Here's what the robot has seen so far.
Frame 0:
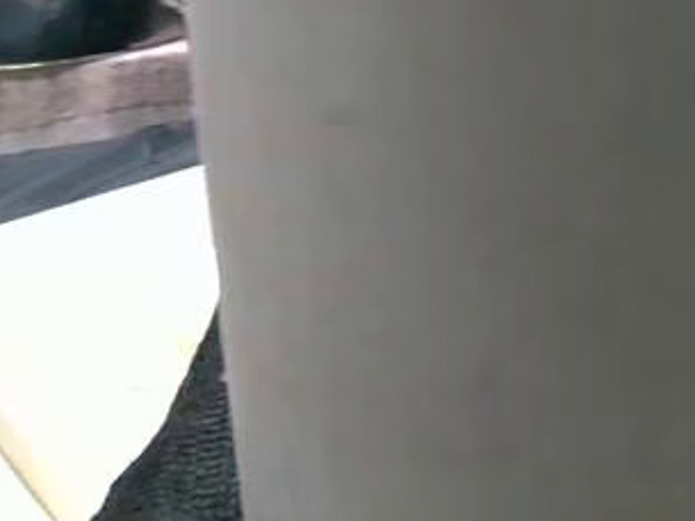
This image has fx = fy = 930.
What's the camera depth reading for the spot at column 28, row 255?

approximately 0.506 m

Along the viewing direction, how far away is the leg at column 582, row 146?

approximately 0.046 m

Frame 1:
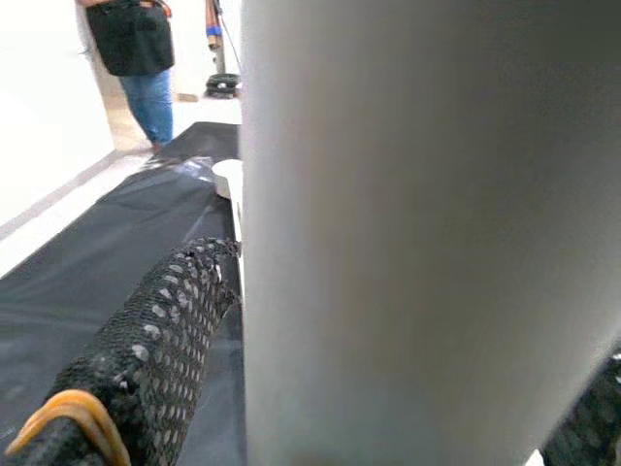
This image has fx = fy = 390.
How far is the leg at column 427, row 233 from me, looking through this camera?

approximately 0.044 m

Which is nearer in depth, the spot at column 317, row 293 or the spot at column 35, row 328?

the spot at column 317, row 293

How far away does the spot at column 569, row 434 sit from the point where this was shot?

approximately 0.065 m

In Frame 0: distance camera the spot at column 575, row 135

approximately 0.046 m

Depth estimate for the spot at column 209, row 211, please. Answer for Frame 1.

approximately 0.518 m

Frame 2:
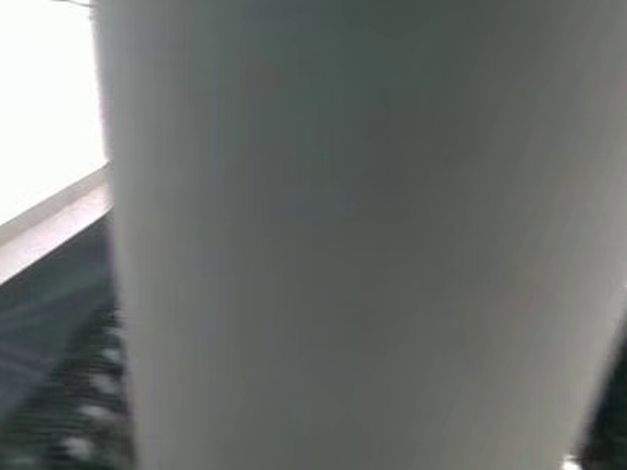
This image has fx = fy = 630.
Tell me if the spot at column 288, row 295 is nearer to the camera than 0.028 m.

no

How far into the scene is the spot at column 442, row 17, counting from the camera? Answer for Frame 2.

approximately 0.043 m

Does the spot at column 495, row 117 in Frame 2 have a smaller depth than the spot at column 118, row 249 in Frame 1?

yes

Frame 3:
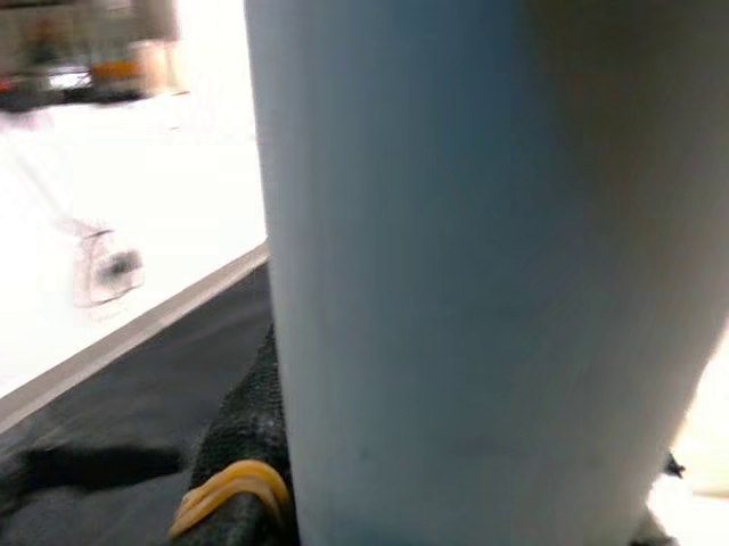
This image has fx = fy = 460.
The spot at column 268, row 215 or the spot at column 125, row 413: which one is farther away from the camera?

the spot at column 125, row 413

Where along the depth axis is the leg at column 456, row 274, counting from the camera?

approximately 0.048 m

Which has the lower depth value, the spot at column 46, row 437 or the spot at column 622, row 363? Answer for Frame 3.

the spot at column 622, row 363

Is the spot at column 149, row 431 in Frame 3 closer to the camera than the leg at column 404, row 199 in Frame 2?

no

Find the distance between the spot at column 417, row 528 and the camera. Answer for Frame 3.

approximately 0.061 m

